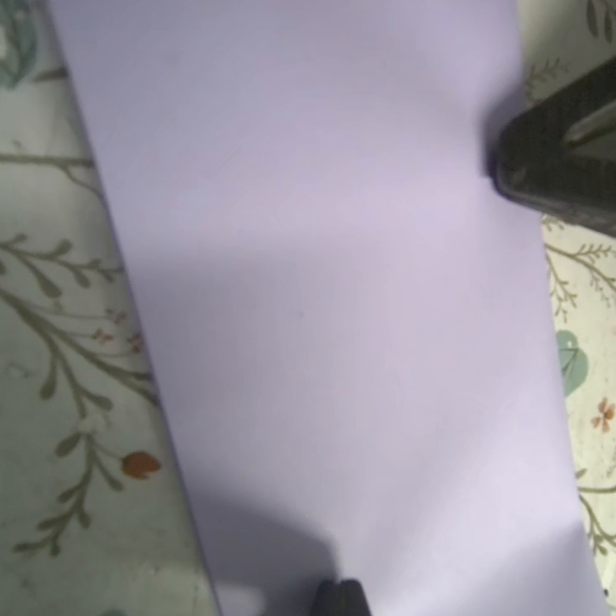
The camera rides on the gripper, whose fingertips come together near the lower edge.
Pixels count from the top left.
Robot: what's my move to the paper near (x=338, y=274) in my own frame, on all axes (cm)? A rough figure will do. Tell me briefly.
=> Estimate: 0 centimetres right, 6 centimetres up and 2 centimetres forward.
